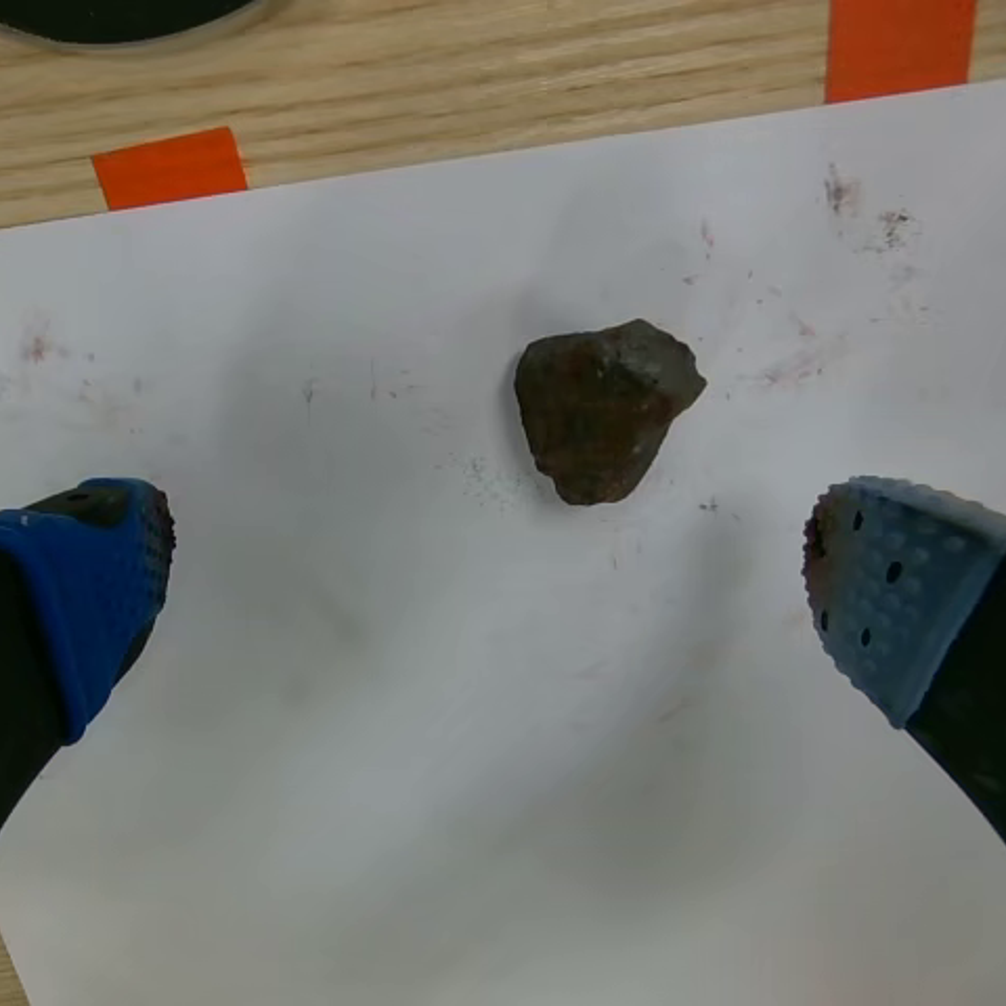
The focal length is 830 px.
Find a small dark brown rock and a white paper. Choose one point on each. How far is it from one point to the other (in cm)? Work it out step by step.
Small dark brown rock: at (606, 409), depth ≈ 11.2 cm
White paper: at (372, 736), depth ≈ 15.3 cm
Offset across the image ≈ 6.5 cm
Depth offset = 15.3 - 11.2 = 4.1 cm
Straight-line distance = √(offset across the image² + depth offset²) = √(6.5² + 4.1²) = 7.7 cm
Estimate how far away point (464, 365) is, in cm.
12.7
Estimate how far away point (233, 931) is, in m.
0.170
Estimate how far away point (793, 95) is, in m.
0.114
